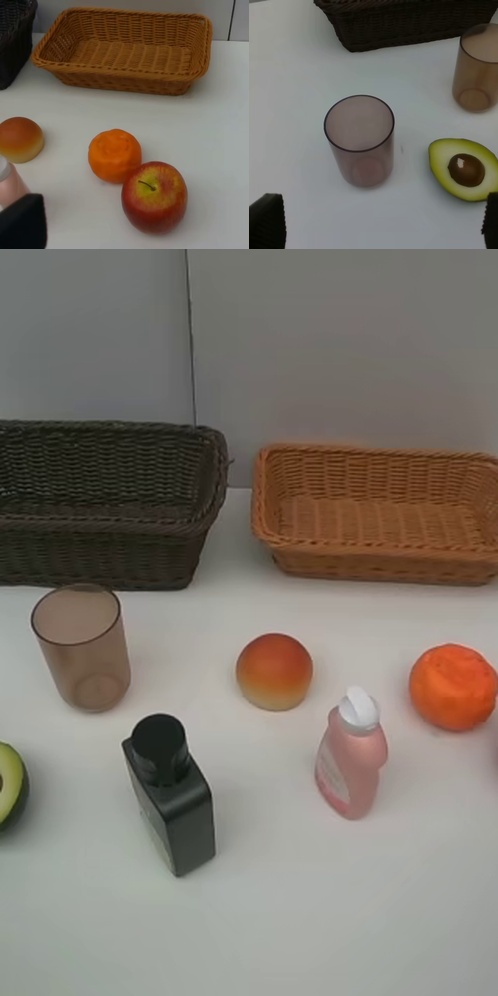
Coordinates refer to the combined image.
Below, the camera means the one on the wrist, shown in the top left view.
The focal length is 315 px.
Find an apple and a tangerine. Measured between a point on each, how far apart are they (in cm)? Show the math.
Apple: pixel (154, 196), depth ≈ 34.3 cm
Tangerine: pixel (114, 155), depth ≈ 39.9 cm
Difference across the image ≈ 6.5 cm
Depth difference = 39.9 − 34.3 = 5.6 cm
Straight-line distance = √(difference across the image² + depth difference²) = √(6.5² + 5.6²) = 8.6 cm
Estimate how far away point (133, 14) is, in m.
0.61
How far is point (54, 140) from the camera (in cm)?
48.9
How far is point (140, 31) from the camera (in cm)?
63.2
